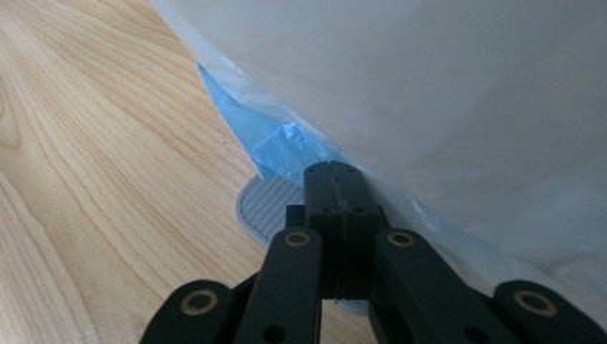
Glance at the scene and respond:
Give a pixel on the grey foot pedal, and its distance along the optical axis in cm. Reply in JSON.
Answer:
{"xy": [266, 208], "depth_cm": 13.1}

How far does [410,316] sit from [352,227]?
0.090 feet

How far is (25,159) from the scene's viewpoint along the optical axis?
0.17m

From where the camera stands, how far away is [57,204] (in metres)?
0.15

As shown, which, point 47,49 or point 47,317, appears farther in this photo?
point 47,49

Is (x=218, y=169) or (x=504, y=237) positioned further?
(x=218, y=169)

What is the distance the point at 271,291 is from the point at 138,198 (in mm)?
113

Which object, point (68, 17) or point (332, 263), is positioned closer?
point (332, 263)

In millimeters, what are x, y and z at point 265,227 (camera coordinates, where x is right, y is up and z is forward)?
(-15, -22, 126)

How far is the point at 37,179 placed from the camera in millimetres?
159

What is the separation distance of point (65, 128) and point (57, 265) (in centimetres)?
9.1

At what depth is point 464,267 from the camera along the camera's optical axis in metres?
0.09

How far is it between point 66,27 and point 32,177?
0.17 m

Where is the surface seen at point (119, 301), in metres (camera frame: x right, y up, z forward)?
(-0.069, -0.049, 0.116)

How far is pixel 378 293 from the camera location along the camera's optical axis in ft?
0.24

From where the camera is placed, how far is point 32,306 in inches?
4.71

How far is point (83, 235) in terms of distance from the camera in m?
0.14

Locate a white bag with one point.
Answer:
(430,86)

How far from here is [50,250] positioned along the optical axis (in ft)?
0.44
